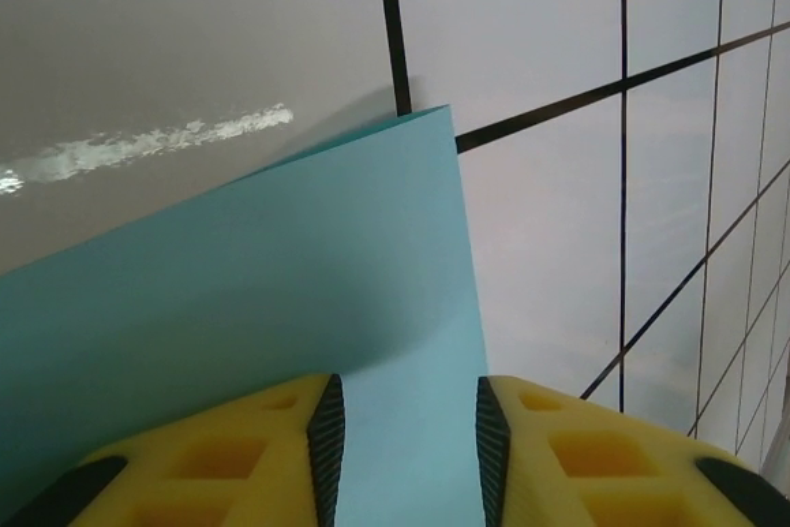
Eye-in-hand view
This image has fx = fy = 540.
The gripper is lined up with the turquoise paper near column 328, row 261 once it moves 0.6 inches left and 0.8 inches up.
